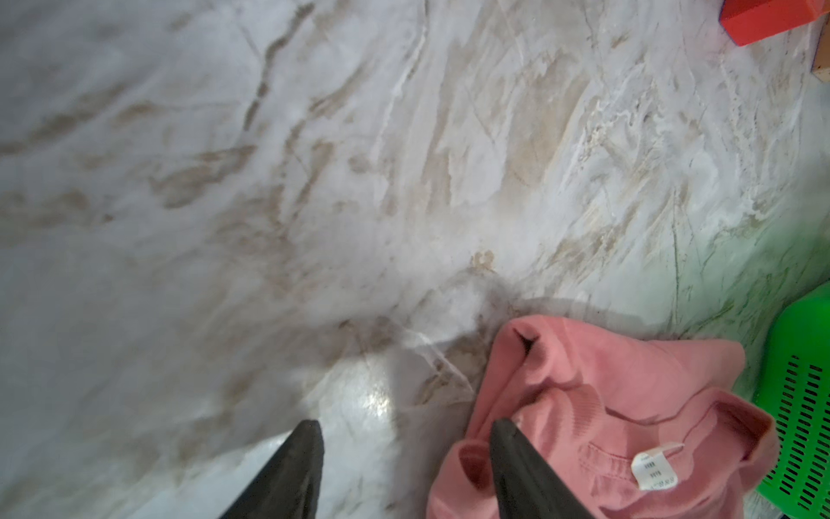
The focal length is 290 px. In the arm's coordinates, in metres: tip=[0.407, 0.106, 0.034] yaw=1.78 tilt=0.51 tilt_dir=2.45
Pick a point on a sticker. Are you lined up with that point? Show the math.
Sticker: at (652, 471)
Going straight down, the gripper lands at: (390, 397)
Error right in the picture ≈ 0.154 m
Error up in the picture ≈ -0.073 m
Picture right, in the arm's axes = (cos(yaw), sin(yaw)) = (cos(1.78), sin(1.78)) = (-0.208, 0.978)
Picture up, in the arm's axes = (-sin(yaw), cos(yaw)) = (-0.978, -0.208)
Move = error right * picture right + error up * picture up = 0.154 * (-0.208, 0.978) + (-0.073) * (-0.978, -0.208) = (0.039, 0.166) m
Target = tip + move = (0.407, 0.106) + (0.039, 0.166) = (0.446, 0.272) m
Length of the move = sqrt(0.039^2 + 0.166^2) = 0.171 m
Lined up (within 0.02 m)? 0.171 >= 0.02, so no
